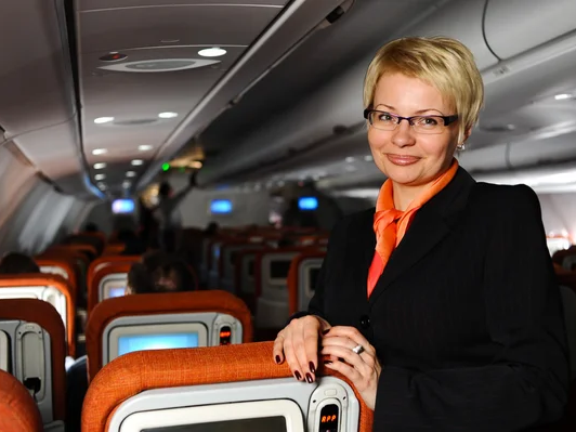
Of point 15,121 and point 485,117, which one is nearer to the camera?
point 15,121

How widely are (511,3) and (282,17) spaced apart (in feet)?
4.34

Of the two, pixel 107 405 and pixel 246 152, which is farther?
pixel 246 152

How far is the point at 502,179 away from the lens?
13192 mm

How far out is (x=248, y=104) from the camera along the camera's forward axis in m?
11.5

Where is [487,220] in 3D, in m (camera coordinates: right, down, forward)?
(0.42, 0.01, 1.78)

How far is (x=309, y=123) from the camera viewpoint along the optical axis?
9.41 meters

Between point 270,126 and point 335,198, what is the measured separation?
17912 millimetres

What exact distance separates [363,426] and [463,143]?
26.9 inches

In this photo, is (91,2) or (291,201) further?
(291,201)

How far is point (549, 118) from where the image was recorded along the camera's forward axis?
23.0ft

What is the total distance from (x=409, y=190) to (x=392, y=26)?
480cm

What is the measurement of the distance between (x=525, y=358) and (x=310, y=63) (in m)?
6.75

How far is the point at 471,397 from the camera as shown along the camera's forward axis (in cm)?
166

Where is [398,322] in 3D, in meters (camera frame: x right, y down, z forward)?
(0.24, 0.23, 1.83)

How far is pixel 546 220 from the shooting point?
17035 mm

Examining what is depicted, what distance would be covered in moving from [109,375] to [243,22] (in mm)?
2281

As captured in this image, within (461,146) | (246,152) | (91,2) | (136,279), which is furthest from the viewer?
(246,152)

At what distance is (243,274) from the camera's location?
959cm

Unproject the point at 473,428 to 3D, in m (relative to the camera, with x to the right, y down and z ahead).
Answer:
(0.36, 0.42, 1.67)

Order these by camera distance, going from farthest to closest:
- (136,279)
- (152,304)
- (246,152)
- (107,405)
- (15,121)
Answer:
(246,152) > (15,121) > (136,279) > (152,304) > (107,405)

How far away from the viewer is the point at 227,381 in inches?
64.7

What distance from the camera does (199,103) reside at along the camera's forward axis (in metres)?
6.35
